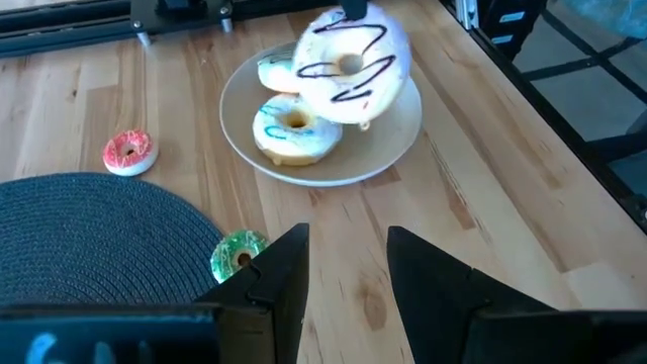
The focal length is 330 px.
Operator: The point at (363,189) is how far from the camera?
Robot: 0.307 meters
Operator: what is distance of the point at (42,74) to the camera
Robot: 0.400 meters
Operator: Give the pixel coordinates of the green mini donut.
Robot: (240,253)
